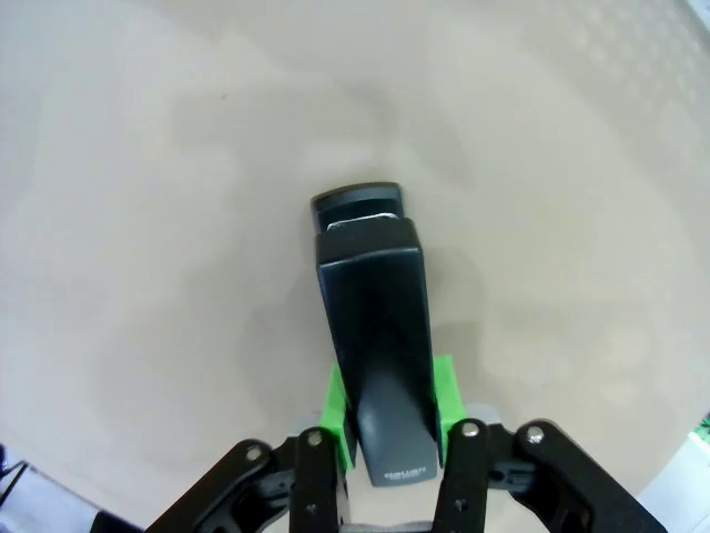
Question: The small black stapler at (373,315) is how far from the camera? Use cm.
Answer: It's roughly 10.7 cm from the lens.

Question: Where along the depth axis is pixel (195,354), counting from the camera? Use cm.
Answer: 16.4 cm from the camera.

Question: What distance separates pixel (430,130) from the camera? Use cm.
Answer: I'd say 14.2 cm.

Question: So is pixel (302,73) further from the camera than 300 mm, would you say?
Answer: Nope.

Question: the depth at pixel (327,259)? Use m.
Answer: Somewhere near 0.102 m.

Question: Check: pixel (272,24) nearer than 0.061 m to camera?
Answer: Nope.

